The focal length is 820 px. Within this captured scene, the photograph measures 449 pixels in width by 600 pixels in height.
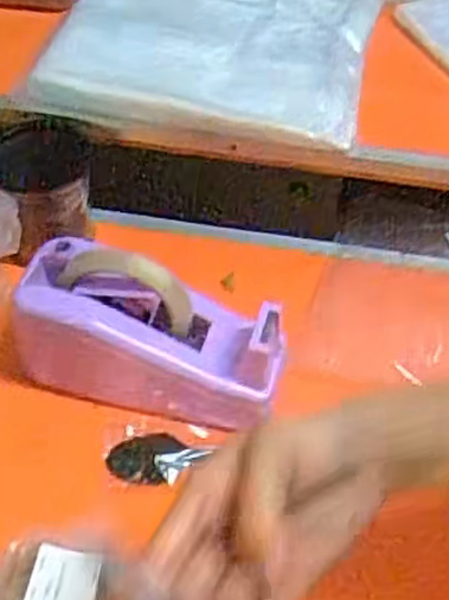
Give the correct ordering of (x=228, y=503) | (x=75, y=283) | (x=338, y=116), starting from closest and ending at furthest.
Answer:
1. (x=228, y=503)
2. (x=75, y=283)
3. (x=338, y=116)

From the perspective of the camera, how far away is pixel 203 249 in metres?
0.691

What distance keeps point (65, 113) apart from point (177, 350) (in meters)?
0.228

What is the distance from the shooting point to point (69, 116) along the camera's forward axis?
0.655 metres

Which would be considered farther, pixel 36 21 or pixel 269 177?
pixel 36 21

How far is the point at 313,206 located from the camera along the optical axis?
696 millimetres

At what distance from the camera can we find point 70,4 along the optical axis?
73.5 cm

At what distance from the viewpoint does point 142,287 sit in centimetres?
55.1

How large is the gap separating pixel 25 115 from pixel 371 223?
0.991 ft

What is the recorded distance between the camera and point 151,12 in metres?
0.711

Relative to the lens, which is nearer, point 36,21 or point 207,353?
point 207,353

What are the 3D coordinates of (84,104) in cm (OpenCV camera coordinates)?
(-11.4, -15.8, 65.0)

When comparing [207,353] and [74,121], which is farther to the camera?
[74,121]

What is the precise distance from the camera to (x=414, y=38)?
2.369ft

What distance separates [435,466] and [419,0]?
0.480m

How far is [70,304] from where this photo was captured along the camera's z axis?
21.96 inches

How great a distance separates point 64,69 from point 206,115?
0.121 m

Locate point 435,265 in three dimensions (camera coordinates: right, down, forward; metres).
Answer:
(0.172, -0.030, 0.685)

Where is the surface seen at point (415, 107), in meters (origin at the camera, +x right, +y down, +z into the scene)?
(0.185, -0.189, 0.809)

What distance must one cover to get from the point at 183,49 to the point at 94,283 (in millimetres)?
241

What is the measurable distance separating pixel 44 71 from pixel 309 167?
228 millimetres

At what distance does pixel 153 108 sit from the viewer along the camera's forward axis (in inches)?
25.48

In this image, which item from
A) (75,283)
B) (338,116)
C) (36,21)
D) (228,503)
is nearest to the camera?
(228,503)
